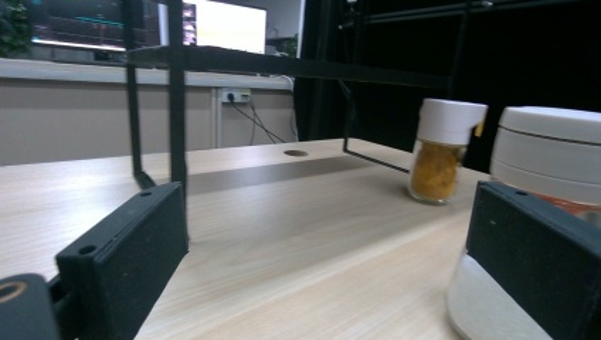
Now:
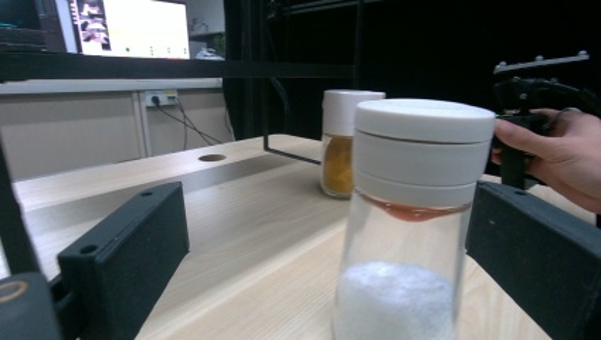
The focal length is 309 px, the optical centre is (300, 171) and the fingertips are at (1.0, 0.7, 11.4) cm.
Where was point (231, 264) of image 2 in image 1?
[321, 247]
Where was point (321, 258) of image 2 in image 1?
[418, 252]
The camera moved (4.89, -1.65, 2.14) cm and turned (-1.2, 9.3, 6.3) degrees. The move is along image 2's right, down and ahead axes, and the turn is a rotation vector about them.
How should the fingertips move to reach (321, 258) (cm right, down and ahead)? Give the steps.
Match in image 1: (418, 252)
Lens distortion: small
With the camera's turn undone = (418, 252) rotated by (1.2, -9.3, -6.3) degrees = (370, 231)
Shift in x = 370 - 321 = 49 px
Pixels from centre = 370 - 300 = 70 px
Depth = (focal length * move right - pixels from centre * move ahead) / shift = (309 * 4.89 - 70 * 2.14) / 49 = (1511.01 - 149.8) / 49 = 1361.21 / 49 = 27.8 cm
Right of the camera = (x - centre x) * depth / focal length = (321 - 300) * 27.8 / 309 = 1.9 cm
Down from the camera = (y - centre y) * depth / focal length = (258 - 171) * 27.8 / 309 = 7.8 cm
Offset = (right, down, depth) - fingertips = (1.9, 7.8, 27.8) - (1.0, 0.7, 11.4) = (0.9, 7.1, 16.4) cm
If I closed now, would that point be between the fingertips? no
